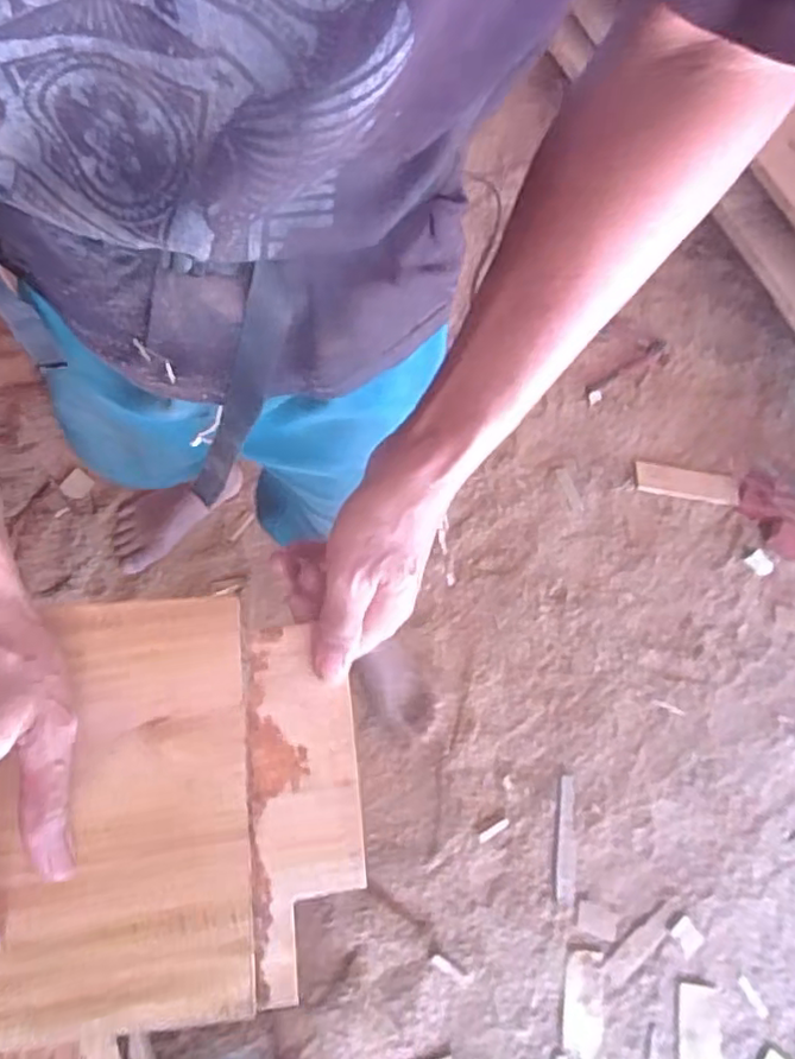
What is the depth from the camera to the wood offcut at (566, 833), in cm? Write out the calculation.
Opposite edges: (567, 774), (564, 908)
Real size across the line of sight ≈ 19.1 cm
Size in the image = sqrt((567 - 564)^2 + (908 - 774)^2) = 134 px
Focal length ≈ 740 px
Distance = focal length * real size / size in the image = 740 * 19.1 / 134 = 105.5 cm
